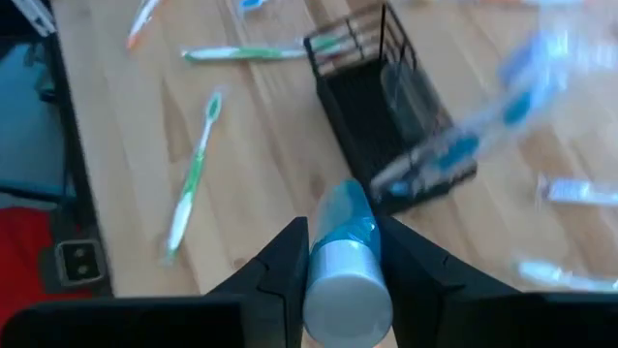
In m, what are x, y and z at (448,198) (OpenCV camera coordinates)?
(0.137, 0.024, 0.305)

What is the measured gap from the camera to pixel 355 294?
0.235 ft

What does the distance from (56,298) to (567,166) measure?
1.664ft

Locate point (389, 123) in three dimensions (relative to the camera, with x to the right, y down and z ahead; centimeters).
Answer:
(8.3, -5.2, 32.0)

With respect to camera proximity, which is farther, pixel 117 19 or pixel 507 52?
pixel 117 19

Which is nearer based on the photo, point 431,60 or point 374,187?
point 374,187

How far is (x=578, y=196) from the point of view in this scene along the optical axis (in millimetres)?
273

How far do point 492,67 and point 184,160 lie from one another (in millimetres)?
347

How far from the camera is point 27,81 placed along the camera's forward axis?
1445 mm

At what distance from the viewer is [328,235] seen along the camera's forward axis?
9.4 centimetres

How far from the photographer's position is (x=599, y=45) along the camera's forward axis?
0.306m

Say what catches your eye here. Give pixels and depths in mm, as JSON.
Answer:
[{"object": "blue tube", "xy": [345, 253], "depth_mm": 81}]

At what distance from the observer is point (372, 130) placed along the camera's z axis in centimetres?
32.1

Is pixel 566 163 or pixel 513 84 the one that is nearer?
pixel 513 84

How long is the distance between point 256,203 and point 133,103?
0.202 meters

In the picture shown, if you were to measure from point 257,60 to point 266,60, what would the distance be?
0.038 feet

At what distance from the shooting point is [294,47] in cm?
35.7

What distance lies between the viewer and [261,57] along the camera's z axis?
36.2 centimetres
